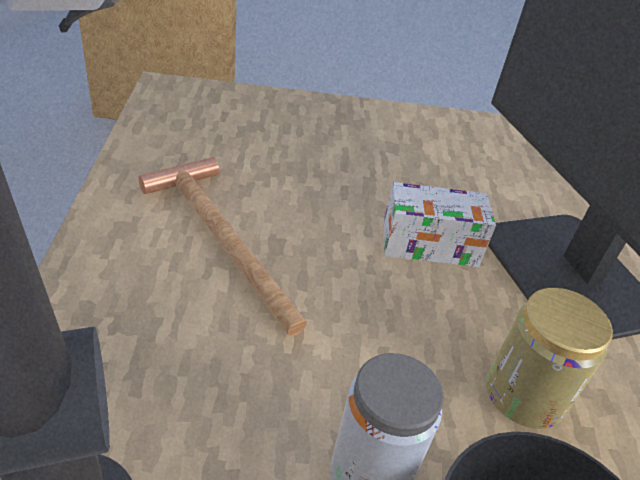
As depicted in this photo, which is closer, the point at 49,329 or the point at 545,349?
the point at 49,329

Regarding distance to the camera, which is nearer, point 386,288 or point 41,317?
point 41,317

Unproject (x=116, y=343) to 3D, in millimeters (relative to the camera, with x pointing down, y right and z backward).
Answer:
(110, -217, -650)

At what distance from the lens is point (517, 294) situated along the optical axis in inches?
30.63

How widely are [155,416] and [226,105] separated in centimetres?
60.6

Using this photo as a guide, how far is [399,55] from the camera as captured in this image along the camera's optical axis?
2.81 metres

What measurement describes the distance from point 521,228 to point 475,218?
13.7 centimetres

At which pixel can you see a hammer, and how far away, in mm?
(225, 235), 762 mm

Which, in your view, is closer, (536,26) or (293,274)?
(293,274)

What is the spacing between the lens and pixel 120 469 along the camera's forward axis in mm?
513

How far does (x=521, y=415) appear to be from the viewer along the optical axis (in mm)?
617

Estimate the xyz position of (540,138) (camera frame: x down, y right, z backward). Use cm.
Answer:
(-13.9, 30.1, -83.2)

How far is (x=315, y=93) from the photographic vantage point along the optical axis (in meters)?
1.11

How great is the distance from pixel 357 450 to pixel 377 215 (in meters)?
0.43

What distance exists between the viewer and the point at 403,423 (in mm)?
454

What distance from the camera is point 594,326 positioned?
571 mm

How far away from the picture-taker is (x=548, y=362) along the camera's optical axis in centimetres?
56.2

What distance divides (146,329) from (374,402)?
0.31 metres
